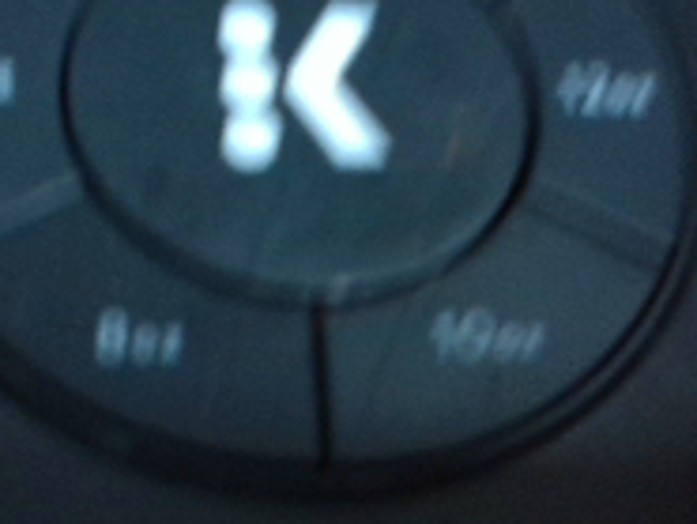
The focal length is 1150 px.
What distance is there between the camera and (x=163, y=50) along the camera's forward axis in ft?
0.31

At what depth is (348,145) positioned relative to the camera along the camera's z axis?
3.74 inches

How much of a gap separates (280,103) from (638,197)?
0.102ft

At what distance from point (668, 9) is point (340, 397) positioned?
0.05 metres

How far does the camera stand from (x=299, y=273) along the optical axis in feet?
0.30

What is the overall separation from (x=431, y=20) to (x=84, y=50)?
1.18 inches

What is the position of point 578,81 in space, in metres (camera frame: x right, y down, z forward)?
(0.020, -0.016, 0.101)

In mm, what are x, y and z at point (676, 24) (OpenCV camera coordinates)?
(29, -21, 105)

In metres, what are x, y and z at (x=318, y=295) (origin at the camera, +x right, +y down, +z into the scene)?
(-0.002, 0.003, 0.091)

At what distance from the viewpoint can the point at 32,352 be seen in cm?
8.6

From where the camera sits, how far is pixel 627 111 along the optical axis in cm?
10.1

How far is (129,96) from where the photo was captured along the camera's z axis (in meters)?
0.09

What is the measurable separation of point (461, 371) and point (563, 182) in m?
0.02

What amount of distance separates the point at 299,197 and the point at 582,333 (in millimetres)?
25

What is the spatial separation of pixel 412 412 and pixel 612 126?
0.03 metres

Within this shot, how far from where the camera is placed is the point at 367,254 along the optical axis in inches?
3.64

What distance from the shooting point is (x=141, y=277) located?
89mm

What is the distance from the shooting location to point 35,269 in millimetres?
88
